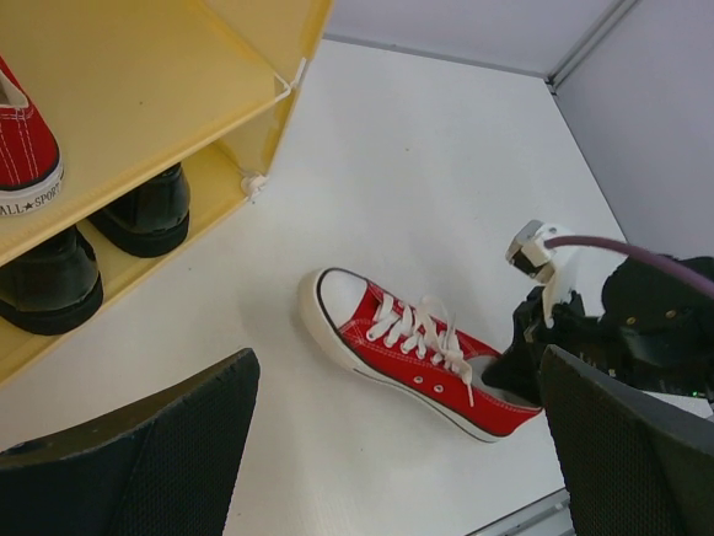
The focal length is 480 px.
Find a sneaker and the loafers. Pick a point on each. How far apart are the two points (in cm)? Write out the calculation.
Sneaker: at (412, 350), depth ~ 44.1 cm
Loafers: at (148, 212), depth ~ 41.6 cm
Difference in the image plane ~ 26.1 cm
Depth difference = 44.1 - 41.6 = 2.5 cm
Straight-line distance = sqrt(difference in the image plane**2 + depth difference**2) = sqrt(26.1**2 + 2.5**2) = 26.2 cm
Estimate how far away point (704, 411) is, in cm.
76.4
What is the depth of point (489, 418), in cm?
44.5
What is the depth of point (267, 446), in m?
0.446
